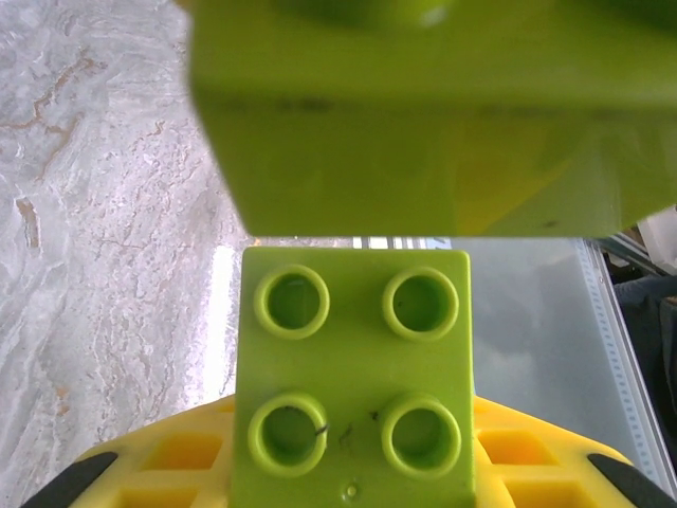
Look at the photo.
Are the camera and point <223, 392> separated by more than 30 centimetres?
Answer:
No.
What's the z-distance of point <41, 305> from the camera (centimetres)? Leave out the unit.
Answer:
17.9
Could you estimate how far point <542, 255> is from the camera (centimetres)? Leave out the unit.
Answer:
55.2
